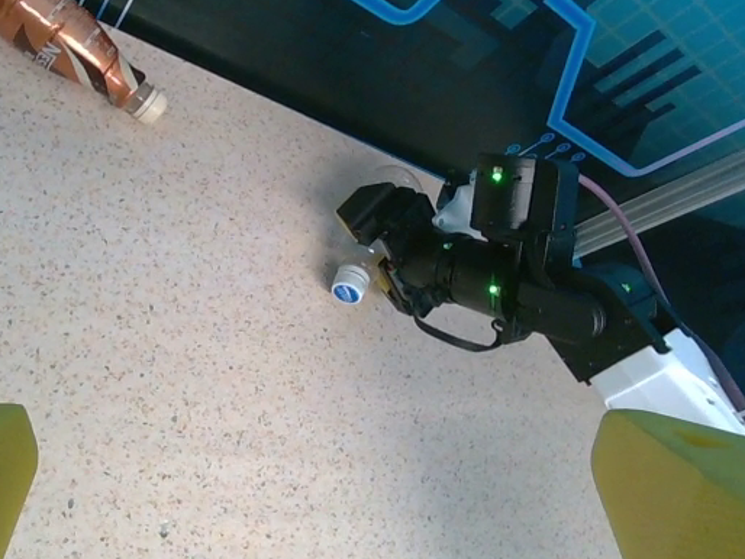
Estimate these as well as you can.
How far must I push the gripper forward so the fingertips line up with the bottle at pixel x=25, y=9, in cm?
Roughly 36.9 centimeters
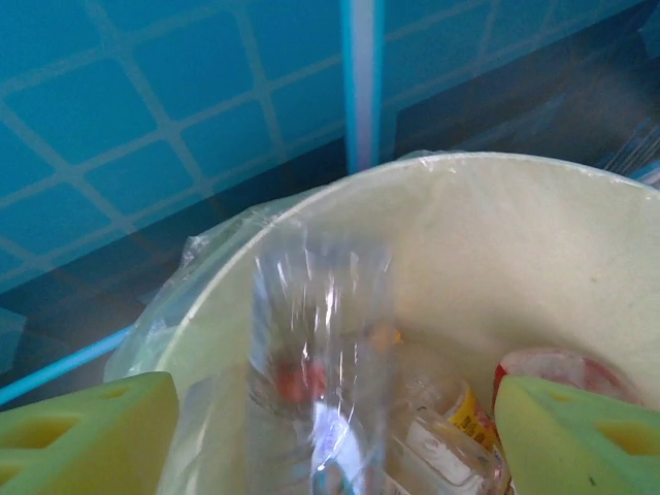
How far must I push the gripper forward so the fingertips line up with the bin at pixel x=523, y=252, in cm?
Roughly 12.5 centimeters
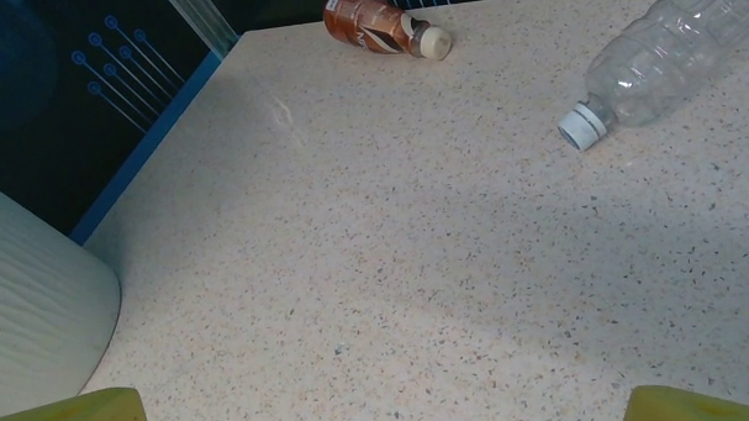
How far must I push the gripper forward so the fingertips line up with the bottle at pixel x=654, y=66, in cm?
Roughly 27.6 centimeters
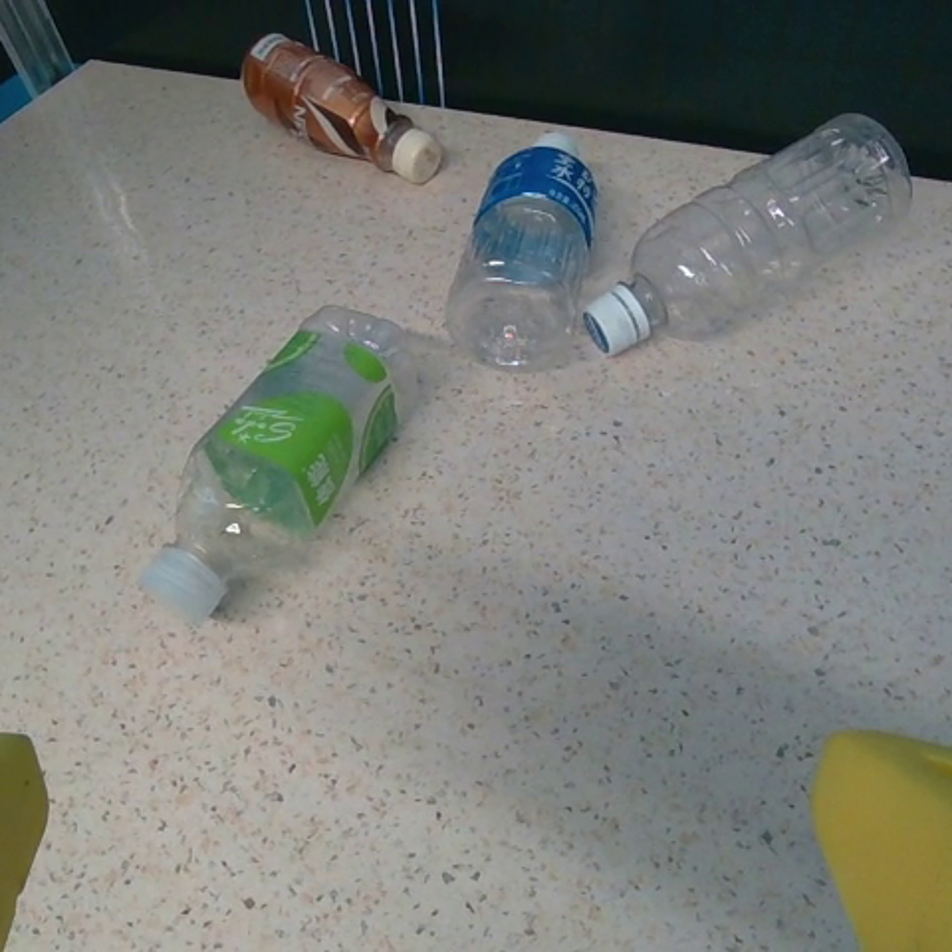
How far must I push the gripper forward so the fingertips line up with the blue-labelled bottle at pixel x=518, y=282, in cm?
Roughly 30.5 centimeters
